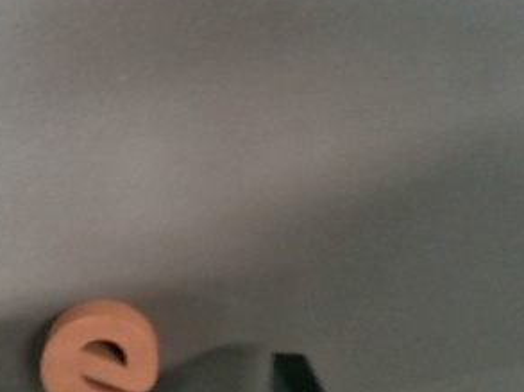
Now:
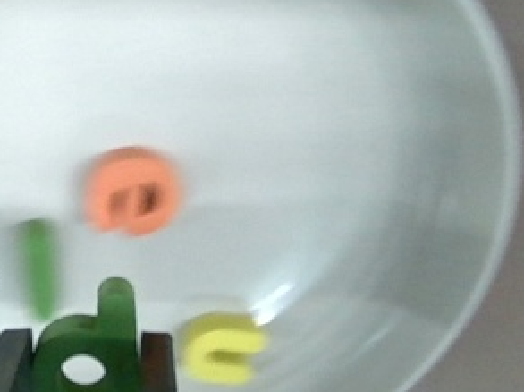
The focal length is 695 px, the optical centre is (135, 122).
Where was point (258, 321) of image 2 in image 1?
out of view
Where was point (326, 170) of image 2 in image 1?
out of view
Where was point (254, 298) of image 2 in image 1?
out of view
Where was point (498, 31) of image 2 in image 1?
out of view
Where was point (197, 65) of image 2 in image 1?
out of view
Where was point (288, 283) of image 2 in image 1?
out of view
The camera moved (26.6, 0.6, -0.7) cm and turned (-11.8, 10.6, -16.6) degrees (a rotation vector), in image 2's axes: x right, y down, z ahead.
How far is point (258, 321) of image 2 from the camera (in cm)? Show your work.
In image 1: out of view, so can't triangulate
Depth: about 22.2 cm
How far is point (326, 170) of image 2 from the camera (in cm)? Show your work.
In image 1: out of view, so can't triangulate
Depth: about 20.1 cm
